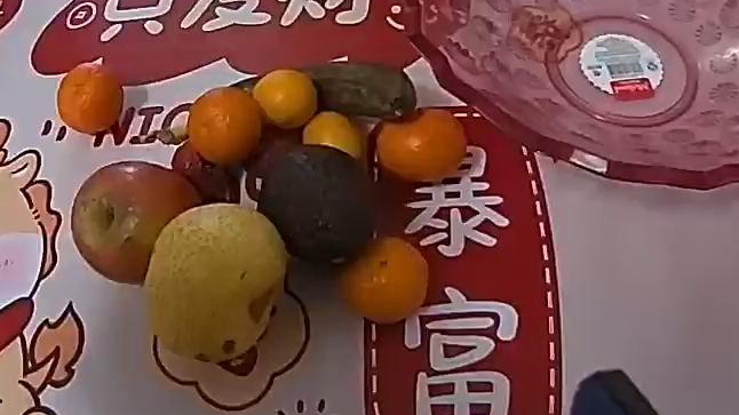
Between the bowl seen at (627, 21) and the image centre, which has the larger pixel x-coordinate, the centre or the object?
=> The object.
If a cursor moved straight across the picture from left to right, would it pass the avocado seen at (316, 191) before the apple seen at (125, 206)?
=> No.
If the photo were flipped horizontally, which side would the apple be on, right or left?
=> Right.
